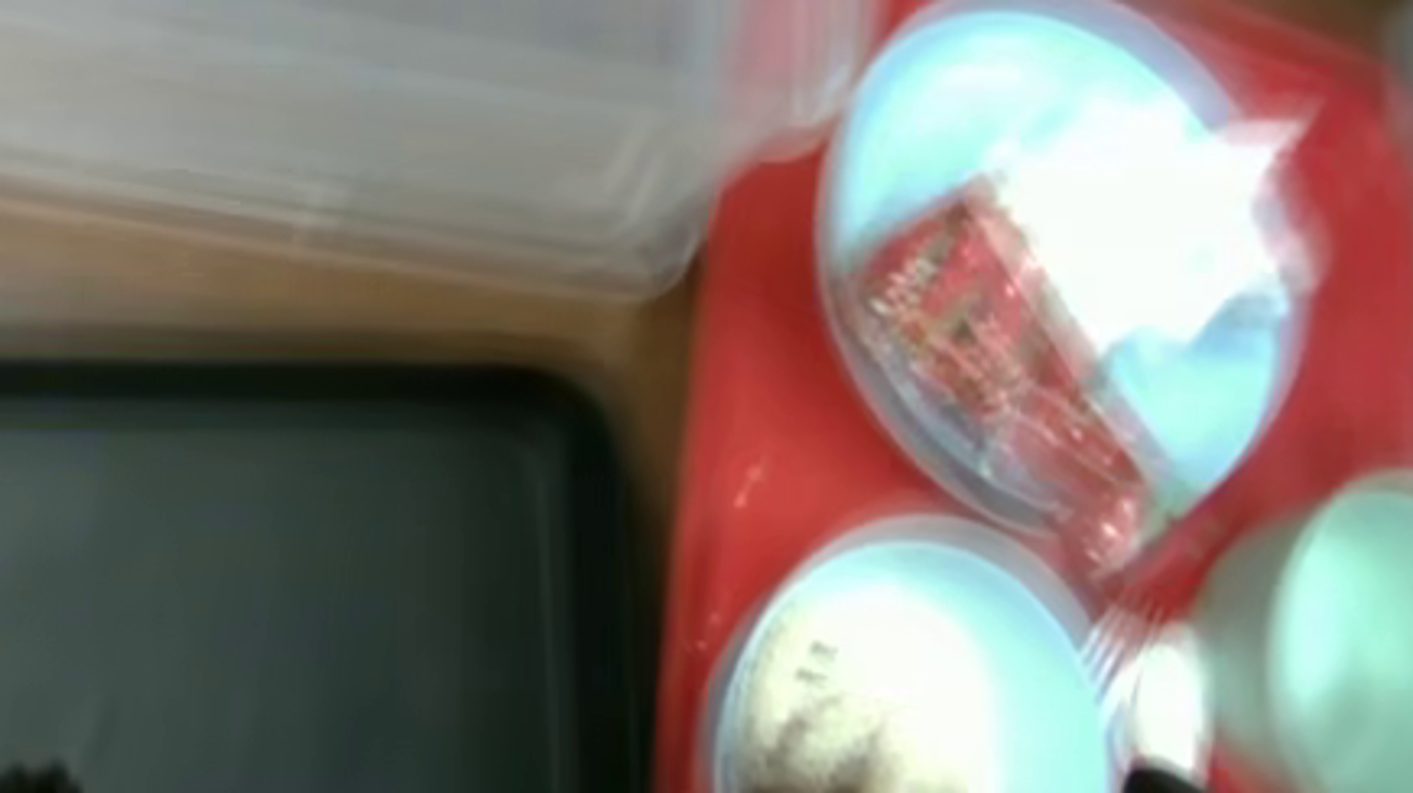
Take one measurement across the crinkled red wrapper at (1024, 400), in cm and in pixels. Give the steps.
True span ≈ 13.4 cm
Endpoints: (904, 231), (1132, 551)
Span in the image = √((1132 − 904)² + (551 − 231)²) = 393 px
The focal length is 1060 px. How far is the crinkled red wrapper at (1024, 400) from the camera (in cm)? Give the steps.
Distance = focal length × true span ÷ span in the image = 1060 × 13.4 ÷ 393 = 36.1 cm
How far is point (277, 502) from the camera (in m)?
0.282
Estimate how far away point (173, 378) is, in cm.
27.4
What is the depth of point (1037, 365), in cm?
33.4
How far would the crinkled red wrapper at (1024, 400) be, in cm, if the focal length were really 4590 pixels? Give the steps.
Distance = focal length × true span ÷ span in the image = 4590 × 13.4 ÷ 393 = 156.5 cm
